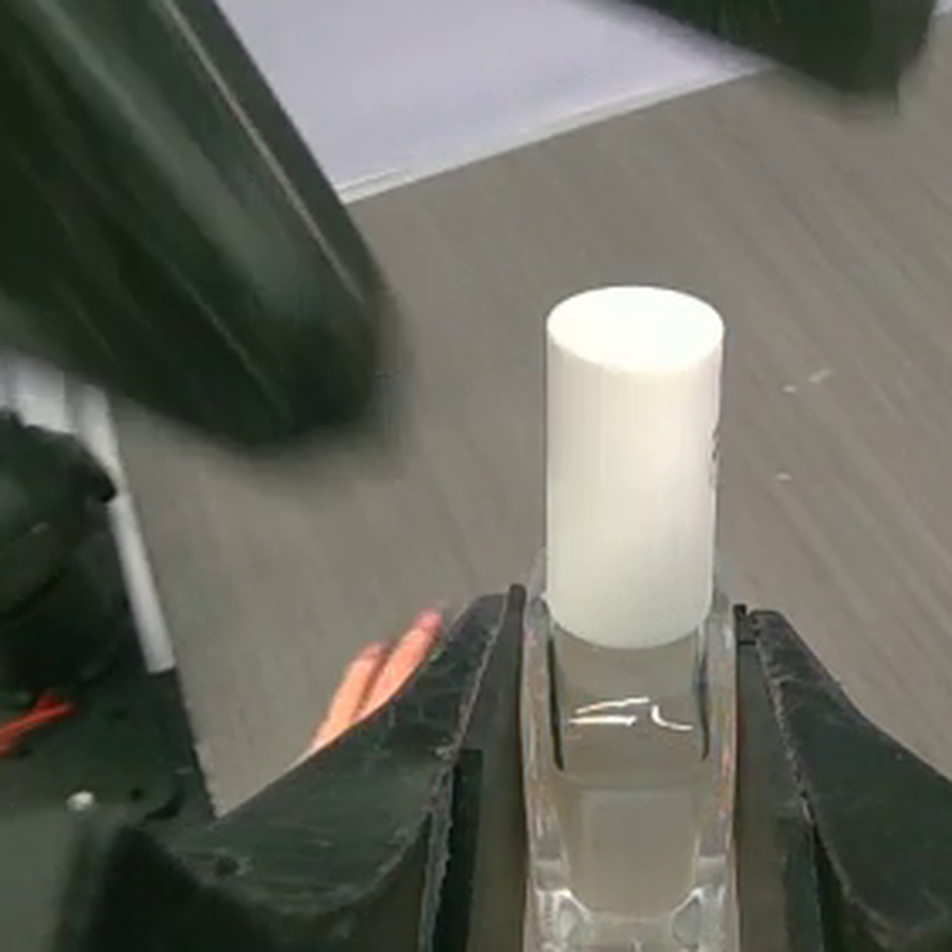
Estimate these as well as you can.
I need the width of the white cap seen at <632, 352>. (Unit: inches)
Just about 0.6 inches.
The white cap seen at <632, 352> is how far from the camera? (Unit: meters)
It's 0.111 meters away.
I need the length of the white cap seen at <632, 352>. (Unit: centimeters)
Looks like 3.3 centimeters.
